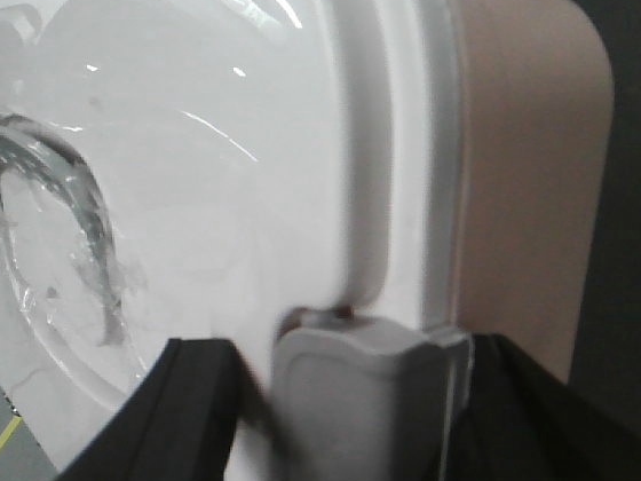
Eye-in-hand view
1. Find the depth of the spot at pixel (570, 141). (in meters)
0.100 m
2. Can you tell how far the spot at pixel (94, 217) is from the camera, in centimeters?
14.7 cm
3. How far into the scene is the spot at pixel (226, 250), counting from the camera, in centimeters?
11.1 cm
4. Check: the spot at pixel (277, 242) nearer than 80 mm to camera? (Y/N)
N
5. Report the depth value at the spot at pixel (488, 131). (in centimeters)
8.5 cm
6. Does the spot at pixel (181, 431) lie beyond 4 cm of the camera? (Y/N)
Y
